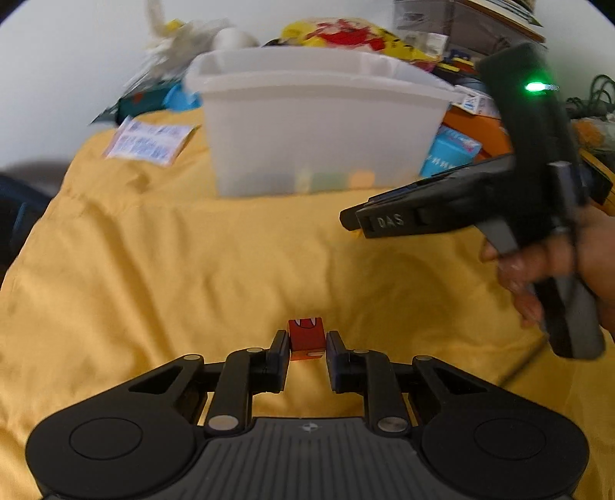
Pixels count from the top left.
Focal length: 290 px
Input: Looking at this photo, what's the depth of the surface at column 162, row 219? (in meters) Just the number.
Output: 0.252
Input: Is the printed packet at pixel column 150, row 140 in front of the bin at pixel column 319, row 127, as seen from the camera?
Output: No.
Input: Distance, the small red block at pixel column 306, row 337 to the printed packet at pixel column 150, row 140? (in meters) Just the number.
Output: 0.369
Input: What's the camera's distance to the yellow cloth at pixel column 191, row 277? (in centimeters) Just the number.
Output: 21.2
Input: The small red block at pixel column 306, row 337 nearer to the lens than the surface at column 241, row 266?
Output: Yes.
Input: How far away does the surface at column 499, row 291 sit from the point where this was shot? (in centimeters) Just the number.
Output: 22.0
